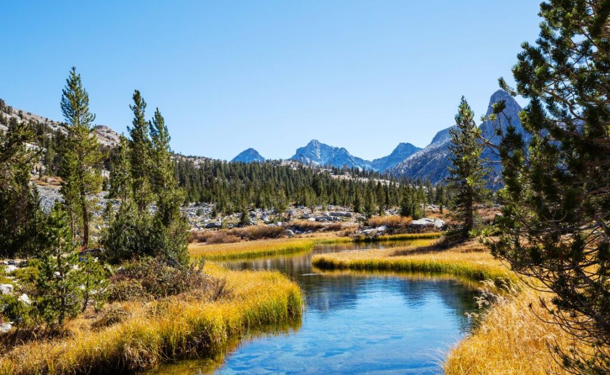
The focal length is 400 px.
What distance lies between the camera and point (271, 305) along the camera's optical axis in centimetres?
1891

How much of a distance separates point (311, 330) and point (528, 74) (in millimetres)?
13733

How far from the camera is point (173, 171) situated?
97.5 feet

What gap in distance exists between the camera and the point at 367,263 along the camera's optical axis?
35688 millimetres

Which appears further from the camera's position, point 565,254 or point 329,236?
point 329,236

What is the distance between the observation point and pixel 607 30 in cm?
639

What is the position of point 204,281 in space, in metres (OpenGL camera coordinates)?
(-5.15, -4.80, -20.27)

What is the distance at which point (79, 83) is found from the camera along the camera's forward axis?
125ft

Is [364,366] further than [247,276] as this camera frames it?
No

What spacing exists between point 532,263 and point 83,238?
41.9 m

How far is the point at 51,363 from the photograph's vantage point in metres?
11.6

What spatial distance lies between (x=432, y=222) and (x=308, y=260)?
3067 centimetres

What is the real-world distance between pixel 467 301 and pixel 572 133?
16.8 meters

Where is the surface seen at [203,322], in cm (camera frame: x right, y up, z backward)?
(-379, -505, -1484)

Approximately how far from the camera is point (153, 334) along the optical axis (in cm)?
1341

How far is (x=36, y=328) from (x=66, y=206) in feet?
66.6

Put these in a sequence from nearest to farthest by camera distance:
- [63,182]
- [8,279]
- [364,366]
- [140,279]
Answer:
1. [364,366]
2. [8,279]
3. [140,279]
4. [63,182]

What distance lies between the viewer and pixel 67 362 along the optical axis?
11867 millimetres

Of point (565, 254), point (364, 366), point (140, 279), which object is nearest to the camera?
point (565, 254)

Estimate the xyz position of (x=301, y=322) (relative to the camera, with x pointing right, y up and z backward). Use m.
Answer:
(-0.15, -6.34, -18.62)

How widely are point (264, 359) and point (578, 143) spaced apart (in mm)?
11630

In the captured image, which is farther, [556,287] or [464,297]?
[464,297]

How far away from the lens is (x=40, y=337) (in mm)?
12961
